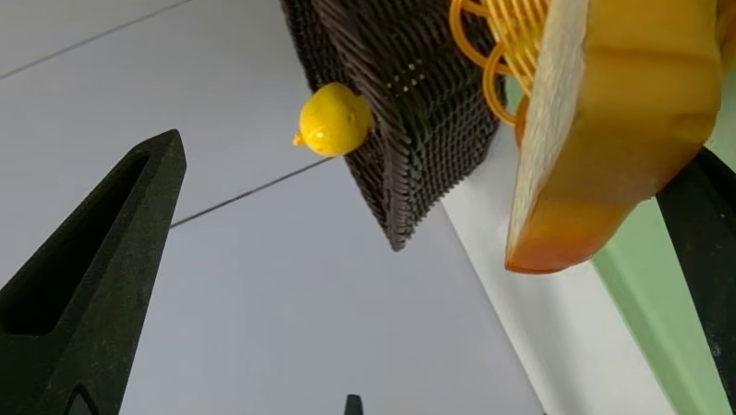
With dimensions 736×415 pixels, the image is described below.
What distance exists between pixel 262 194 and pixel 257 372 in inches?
9.02

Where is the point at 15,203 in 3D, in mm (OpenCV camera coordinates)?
(-361, -4, 605)

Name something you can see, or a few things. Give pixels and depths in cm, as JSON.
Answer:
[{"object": "bread slice", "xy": [623, 48], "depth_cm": 8.4}]

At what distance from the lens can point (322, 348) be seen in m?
0.75

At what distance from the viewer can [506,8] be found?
0.22 metres

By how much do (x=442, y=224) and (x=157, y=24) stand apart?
0.46 meters

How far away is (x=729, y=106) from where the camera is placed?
19.4 centimetres

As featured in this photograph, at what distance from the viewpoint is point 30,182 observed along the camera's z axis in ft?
1.90

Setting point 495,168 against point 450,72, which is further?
point 495,168

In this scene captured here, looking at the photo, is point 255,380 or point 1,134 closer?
point 1,134

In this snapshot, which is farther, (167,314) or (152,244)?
(167,314)

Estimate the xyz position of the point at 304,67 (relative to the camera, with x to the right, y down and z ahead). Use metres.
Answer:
(-0.059, -0.129, 0.543)

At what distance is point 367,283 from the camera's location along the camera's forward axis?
30.34 inches

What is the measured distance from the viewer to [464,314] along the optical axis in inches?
29.78

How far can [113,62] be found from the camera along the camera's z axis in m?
0.47

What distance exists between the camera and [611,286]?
330 mm

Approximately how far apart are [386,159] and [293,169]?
51.0 centimetres

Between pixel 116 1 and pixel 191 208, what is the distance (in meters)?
0.44
